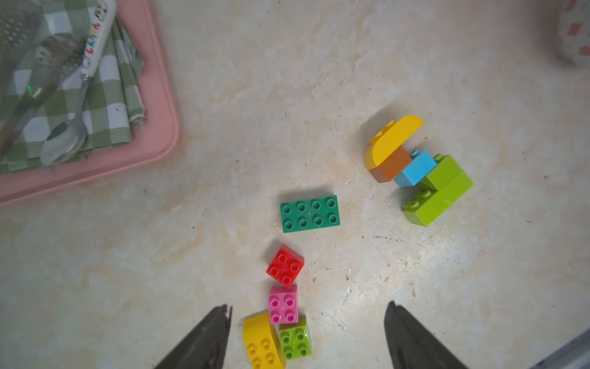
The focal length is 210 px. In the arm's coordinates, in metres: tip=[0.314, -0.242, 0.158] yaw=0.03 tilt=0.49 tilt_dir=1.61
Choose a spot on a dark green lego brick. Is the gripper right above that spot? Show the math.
Dark green lego brick: at (314, 213)
Going straight down, the gripper lands at: (303, 244)
Error right in the picture ≈ 0.012 m
Error up in the picture ≈ 0.035 m
Picture right, in the arm's axes = (cos(yaw), sin(yaw)) = (cos(0.03), sin(0.03)) = (1.000, 0.030)
Picture up, in the arm's axes = (-sin(yaw), cos(yaw)) = (-0.030, 1.000)
Move = error right × picture right + error up × picture up = 0.012 × (1.000, 0.030) + 0.035 × (-0.030, 1.000) = (0.011, 0.035) m
Goal = tip + move = (0.314, -0.242) + (0.011, 0.035) = (0.325, -0.207) m
Length of the move = √(0.011² + 0.035²) = 0.037 m
Lined up (within 0.02 m)? 0.037 ≥ 0.02, so no
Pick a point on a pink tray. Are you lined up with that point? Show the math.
Pink tray: at (156, 139)
Going straight down, the gripper lands at: (303, 244)
Error right in the picture ≈ -0.168 m
Error up in the picture ≈ 0.114 m
Picture right, in the arm's axes = (cos(yaw), sin(yaw)) = (cos(0.03), sin(0.03)) = (1.000, 0.030)
Picture up, in the arm's axes = (-sin(yaw), cos(yaw)) = (-0.030, 1.000)
Move = error right × picture right + error up × picture up = -0.168 × (1.000, 0.030) + 0.114 × (-0.030, 1.000) = (-0.171, 0.109) m
Goal = tip + move = (0.314, -0.242) + (-0.171, 0.109) = (0.143, -0.133) m
Length of the move = √((-0.171)² + 0.109²) = 0.203 m
Lined up (within 0.02 m)? 0.203 ≥ 0.02, so no
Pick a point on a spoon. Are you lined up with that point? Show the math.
Spoon: at (66, 137)
Going straight down, the gripper lands at: (303, 244)
Error right in the picture ≈ -0.251 m
Error up in the picture ≈ 0.112 m
Picture right, in the arm's axes = (cos(yaw), sin(yaw)) = (cos(0.03), sin(0.03)) = (1.000, 0.030)
Picture up, in the arm's axes = (-sin(yaw), cos(yaw)) = (-0.030, 1.000)
Move = error right × picture right + error up × picture up = -0.251 × (1.000, 0.030) + 0.112 × (-0.030, 1.000) = (-0.254, 0.104) m
Goal = tip + move = (0.314, -0.242) + (-0.254, 0.104) = (0.060, -0.138) m
Length of the move = √((-0.254)² + 0.104²) = 0.274 m
Lined up (within 0.02 m)? 0.274 ≥ 0.02, so no
